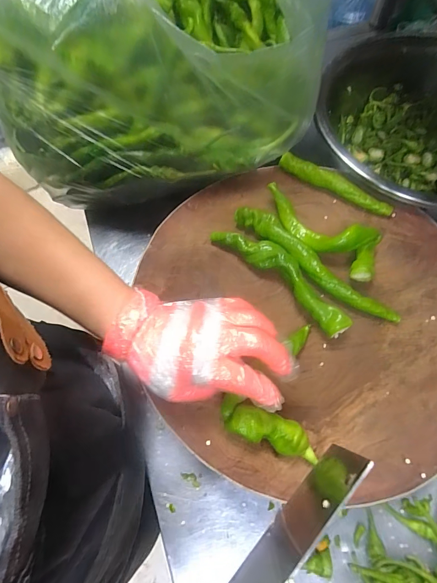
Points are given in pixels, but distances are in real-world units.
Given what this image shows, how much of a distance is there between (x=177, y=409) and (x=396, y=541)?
11.51 inches

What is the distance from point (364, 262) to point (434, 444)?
204 mm

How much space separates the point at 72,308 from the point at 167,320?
0.276ft

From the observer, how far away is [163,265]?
1.424 feet

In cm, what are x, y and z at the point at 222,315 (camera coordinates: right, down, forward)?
(0.3, 2.1, 30.2)

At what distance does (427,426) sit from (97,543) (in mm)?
333

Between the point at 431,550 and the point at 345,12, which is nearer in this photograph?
the point at 431,550

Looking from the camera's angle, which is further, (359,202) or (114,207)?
(114,207)

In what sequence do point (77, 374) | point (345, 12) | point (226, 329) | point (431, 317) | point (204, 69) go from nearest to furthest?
1. point (226, 329)
2. point (77, 374)
3. point (204, 69)
4. point (431, 317)
5. point (345, 12)

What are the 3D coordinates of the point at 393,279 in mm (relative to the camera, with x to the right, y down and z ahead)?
(215, -15, 427)

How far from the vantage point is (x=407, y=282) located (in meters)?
0.424

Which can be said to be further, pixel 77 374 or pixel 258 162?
pixel 258 162

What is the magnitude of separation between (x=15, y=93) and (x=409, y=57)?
2.061ft

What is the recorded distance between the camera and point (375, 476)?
341 mm

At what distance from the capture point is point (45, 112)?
437 millimetres

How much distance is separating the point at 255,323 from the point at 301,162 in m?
0.275

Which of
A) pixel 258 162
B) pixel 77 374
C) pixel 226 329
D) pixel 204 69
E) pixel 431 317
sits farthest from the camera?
pixel 258 162

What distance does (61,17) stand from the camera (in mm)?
327

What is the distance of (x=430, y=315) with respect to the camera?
1.334 feet

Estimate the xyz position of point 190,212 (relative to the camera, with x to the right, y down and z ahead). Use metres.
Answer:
(-0.037, -0.105, 0.467)

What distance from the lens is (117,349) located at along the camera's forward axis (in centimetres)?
30.5

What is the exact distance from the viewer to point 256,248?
41.6cm

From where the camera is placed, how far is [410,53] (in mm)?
601
